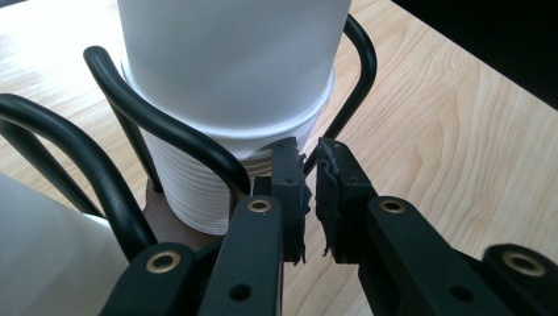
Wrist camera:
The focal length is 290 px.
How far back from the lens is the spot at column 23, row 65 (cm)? Around 22 cm.
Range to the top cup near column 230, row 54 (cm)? The top cup near column 230, row 54 sits about 6 cm away.
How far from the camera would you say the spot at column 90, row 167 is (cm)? I'd estimate 6 cm.
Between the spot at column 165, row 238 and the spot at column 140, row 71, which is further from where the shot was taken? The spot at column 165, row 238 is farther.
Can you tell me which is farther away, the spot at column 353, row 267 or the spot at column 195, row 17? The farther one is the spot at column 353, row 267.
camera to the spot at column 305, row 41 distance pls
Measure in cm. Estimated at 7 cm.
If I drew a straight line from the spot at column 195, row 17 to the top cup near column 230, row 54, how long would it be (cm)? Roughly 1 cm in a straight line.
